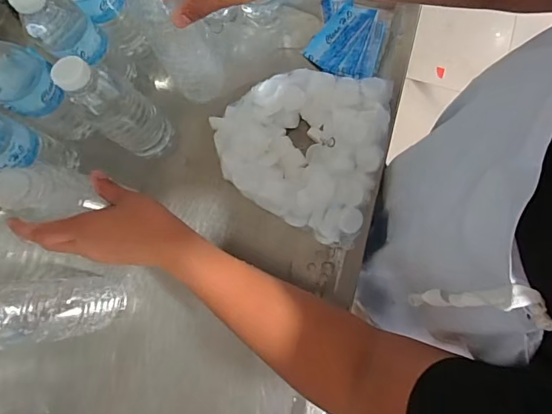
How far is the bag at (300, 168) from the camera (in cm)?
54.9
